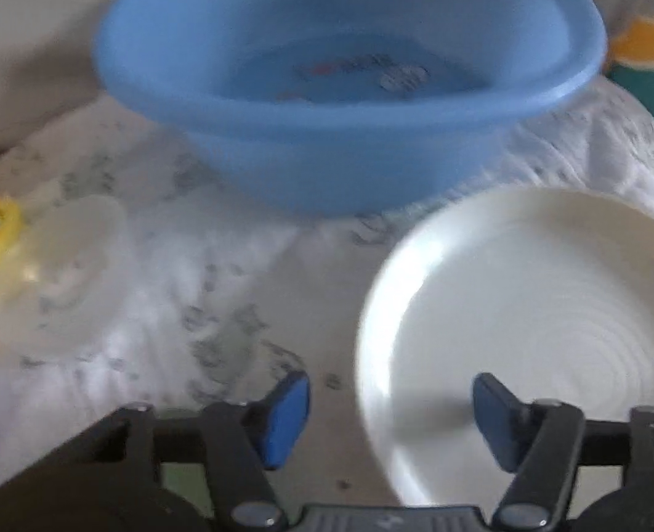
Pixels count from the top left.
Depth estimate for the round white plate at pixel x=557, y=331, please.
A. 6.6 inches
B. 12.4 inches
A
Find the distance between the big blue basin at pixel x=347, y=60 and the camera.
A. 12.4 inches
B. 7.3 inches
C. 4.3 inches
A
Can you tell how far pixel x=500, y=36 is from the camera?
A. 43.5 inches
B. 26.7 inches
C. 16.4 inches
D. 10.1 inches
D
